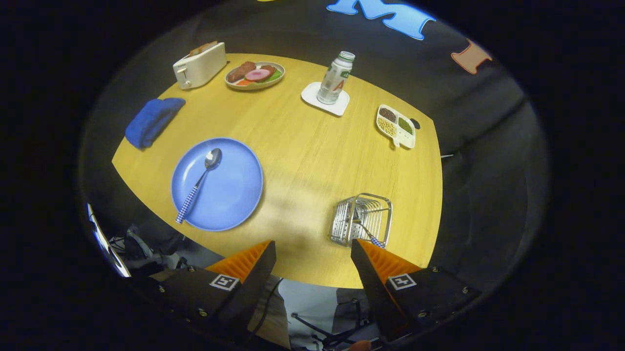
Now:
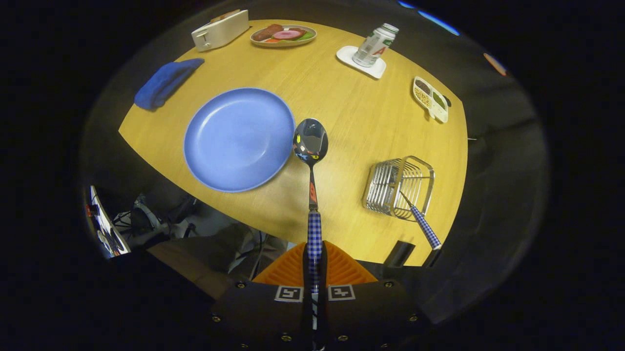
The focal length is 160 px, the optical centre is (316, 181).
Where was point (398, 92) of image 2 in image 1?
[361, 126]
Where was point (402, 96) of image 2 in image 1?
[365, 130]
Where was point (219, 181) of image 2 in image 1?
[202, 222]
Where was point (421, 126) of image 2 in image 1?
[385, 157]
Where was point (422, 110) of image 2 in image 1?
[387, 140]
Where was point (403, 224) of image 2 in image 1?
hidden
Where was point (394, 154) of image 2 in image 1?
[357, 190]
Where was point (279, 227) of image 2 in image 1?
hidden
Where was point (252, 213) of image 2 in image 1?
[232, 249]
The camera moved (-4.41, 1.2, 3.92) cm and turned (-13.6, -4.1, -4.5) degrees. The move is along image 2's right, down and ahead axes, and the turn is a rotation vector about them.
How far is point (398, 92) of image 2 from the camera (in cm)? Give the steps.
Same point in image 1: (361, 126)
Lens distortion: too large to triangulate
Estimated depth ≈ 33.3 cm
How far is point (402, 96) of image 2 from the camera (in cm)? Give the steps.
Same point in image 1: (365, 130)
Lens distortion: too large to triangulate
Estimated depth ≈ 33.4 cm
